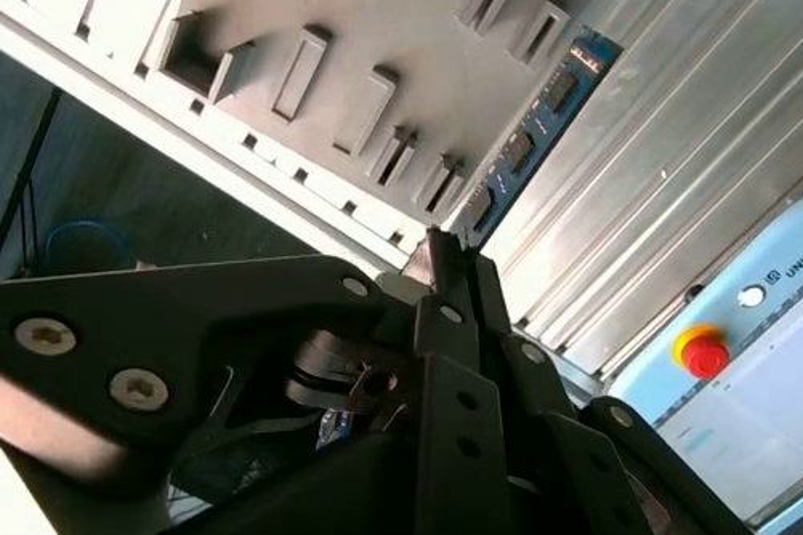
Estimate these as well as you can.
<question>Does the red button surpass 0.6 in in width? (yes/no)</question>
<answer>Yes</answer>
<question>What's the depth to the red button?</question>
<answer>About 16.8 in</answer>
